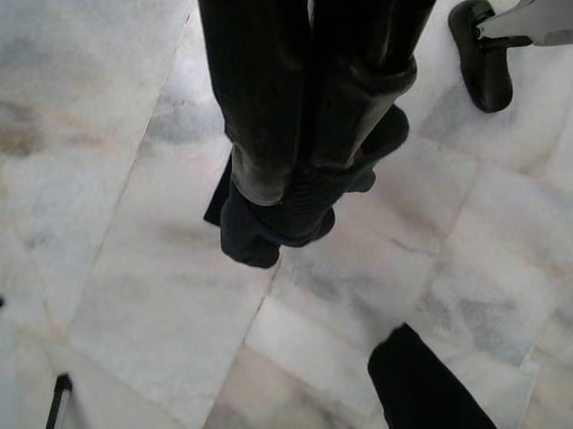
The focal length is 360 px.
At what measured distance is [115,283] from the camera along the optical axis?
676 mm

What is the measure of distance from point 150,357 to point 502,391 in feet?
2.335

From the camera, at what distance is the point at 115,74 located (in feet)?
2.037

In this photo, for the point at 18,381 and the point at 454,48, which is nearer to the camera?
the point at 454,48

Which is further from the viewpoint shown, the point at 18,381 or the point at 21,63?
the point at 18,381

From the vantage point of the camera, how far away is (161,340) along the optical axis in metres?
0.693

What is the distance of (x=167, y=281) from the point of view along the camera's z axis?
67.6 centimetres

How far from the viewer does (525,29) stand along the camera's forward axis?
46.5 cm

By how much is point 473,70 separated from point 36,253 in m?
0.850

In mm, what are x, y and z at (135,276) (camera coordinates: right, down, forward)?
(-283, 111, 675)

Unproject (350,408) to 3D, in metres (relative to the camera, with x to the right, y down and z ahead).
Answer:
(0.132, 0.388, 0.719)

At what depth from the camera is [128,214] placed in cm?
65.7

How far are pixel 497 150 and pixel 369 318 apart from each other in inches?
15.39

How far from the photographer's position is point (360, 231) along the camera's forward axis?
0.664 metres

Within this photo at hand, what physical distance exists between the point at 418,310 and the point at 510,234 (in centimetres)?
22.5

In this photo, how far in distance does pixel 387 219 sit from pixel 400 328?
218 millimetres

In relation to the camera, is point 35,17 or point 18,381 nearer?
point 35,17

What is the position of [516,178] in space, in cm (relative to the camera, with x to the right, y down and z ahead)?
(42.6, -7.4, 65.4)

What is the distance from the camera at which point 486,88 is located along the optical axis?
60.5cm

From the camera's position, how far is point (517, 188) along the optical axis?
65.6cm

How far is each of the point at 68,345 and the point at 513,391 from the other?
0.895m
